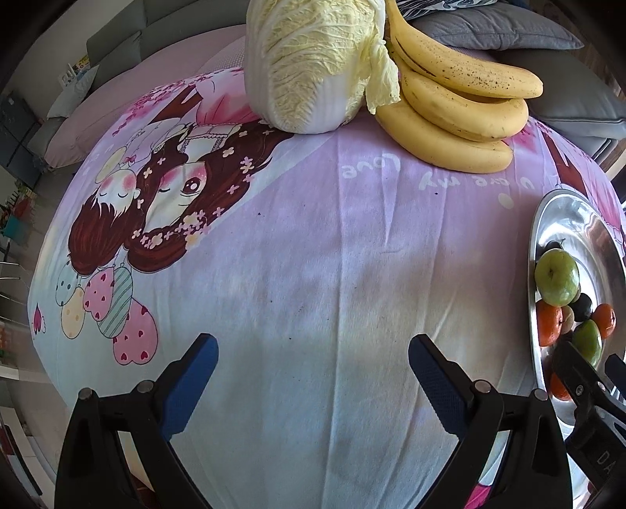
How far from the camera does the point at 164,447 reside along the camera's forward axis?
0.128 feet

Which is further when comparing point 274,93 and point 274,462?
point 274,93

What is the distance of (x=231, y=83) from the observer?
270mm

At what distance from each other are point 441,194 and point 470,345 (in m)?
0.12

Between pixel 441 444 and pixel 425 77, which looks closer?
pixel 441 444

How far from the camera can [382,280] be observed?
6.25 inches

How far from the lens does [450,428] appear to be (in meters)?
0.06

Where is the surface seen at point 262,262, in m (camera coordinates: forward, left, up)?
(0.172, 0.036, 0.005)

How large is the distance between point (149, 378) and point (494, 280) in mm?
289

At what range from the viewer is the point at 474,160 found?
16.7cm

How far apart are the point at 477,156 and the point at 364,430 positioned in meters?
0.24

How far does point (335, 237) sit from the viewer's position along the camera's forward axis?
0.562ft

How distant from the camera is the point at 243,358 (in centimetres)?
15.1

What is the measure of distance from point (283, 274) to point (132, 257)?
16.2cm

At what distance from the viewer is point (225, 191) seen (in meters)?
0.20

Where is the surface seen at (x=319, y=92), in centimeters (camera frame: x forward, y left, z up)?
(14.3, -0.6, 13.0)

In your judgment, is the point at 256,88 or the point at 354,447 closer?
the point at 354,447

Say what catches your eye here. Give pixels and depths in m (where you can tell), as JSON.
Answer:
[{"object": "cabbage", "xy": [313, 63], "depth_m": 0.115}, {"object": "bowl", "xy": [563, 211]}, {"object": "bananas", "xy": [454, 114], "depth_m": 0.138}]
